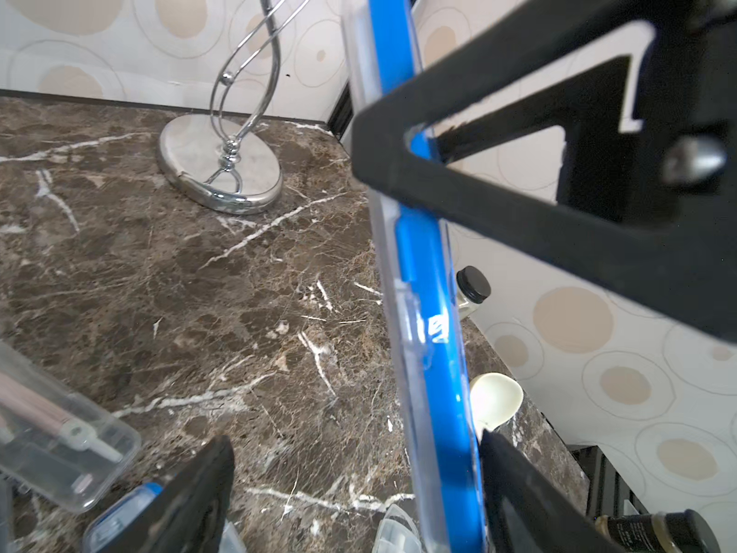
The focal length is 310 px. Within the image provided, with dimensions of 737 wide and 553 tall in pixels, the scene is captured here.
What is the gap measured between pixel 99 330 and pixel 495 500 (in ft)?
0.91

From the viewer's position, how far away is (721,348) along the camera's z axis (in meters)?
0.41

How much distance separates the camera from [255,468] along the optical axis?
0.24 metres

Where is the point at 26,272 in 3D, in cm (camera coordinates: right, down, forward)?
(-25.5, -0.3, 21.9)

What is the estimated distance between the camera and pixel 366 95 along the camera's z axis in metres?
0.08

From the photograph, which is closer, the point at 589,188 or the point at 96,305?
the point at 589,188

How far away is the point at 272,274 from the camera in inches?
13.46

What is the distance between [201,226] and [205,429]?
193mm

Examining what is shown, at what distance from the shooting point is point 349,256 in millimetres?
430

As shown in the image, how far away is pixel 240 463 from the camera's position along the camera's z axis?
231mm

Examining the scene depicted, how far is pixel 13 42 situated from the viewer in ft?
0.94

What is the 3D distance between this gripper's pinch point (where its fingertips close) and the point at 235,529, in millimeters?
175

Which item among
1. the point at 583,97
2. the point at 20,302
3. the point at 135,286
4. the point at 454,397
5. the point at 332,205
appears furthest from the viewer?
the point at 332,205

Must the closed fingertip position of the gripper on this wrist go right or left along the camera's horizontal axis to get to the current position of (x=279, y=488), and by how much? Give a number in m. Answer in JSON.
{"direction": "left", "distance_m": 0.066}

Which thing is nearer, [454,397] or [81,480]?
[454,397]

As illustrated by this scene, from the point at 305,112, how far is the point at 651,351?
66.1 cm

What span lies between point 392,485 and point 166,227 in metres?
0.32

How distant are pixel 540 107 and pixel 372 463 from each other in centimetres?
29.0

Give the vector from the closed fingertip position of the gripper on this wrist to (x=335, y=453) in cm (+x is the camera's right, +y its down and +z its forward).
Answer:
(-2.7, 9.8, 18.2)

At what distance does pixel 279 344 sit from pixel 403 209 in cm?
25.6

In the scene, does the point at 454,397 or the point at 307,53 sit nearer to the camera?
the point at 454,397

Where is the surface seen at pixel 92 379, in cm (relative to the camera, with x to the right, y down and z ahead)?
(-19.4, 6.7, 20.8)

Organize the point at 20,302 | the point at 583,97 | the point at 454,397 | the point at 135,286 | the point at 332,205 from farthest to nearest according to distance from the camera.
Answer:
1. the point at 332,205
2. the point at 135,286
3. the point at 20,302
4. the point at 583,97
5. the point at 454,397

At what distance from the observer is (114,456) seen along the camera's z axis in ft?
0.62

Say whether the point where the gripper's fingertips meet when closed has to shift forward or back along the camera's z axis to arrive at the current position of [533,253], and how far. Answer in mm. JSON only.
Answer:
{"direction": "back", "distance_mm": 36}

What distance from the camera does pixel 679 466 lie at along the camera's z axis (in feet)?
1.51

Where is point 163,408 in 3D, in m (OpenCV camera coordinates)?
(-0.152, 0.091, 0.222)
